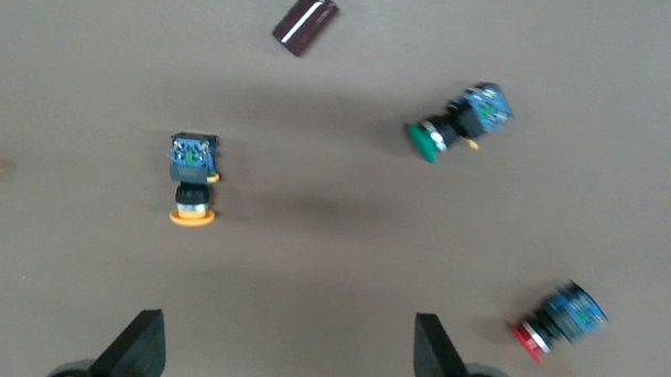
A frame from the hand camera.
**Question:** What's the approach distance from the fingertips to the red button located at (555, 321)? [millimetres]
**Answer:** The red button located at (555, 321): 219mm.

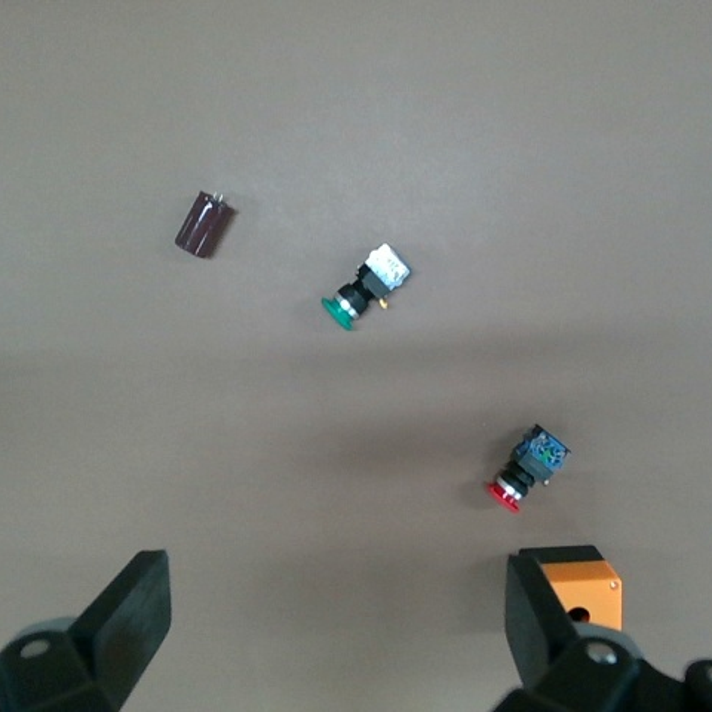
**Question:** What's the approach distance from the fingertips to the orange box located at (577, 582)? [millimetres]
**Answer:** The orange box located at (577, 582): 316mm.

